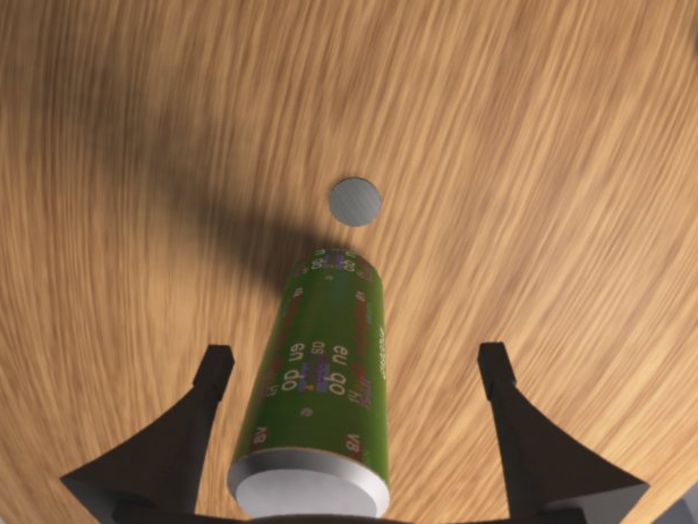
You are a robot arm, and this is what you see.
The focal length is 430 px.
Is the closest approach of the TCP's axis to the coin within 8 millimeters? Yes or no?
no
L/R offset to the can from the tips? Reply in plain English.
Estimate: 10 millimeters to the left.
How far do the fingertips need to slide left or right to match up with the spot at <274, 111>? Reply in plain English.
I'd say 40 millimeters to the left.
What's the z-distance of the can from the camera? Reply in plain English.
Estimated at 131 millimeters.
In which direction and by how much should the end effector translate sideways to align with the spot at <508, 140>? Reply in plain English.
Probably 72 millimeters to the right.
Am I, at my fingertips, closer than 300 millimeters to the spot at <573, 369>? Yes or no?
yes
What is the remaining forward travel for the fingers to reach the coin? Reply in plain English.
Around 89 millimeters forward.
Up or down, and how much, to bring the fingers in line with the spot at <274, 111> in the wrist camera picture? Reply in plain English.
Offset is 65 millimeters up.
